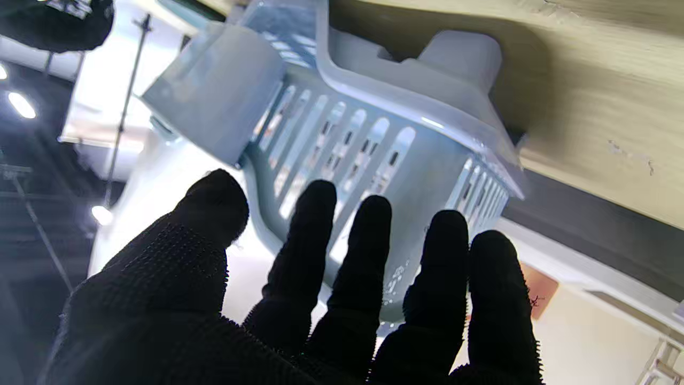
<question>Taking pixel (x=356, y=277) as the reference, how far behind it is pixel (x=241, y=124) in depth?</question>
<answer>Approx. 12.1 cm.</answer>
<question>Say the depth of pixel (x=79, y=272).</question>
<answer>Approx. 290.2 cm.</answer>
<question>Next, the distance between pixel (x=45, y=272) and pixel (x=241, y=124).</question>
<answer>Approx. 366.3 cm.</answer>
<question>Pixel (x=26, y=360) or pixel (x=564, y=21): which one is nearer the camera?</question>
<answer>Pixel (x=564, y=21).</answer>
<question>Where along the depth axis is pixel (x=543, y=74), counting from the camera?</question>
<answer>Approx. 19.3 cm.</answer>
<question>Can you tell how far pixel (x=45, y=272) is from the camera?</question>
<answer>Approx. 269.7 cm.</answer>
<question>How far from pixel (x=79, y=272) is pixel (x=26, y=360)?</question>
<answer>Approx. 100.6 cm.</answer>
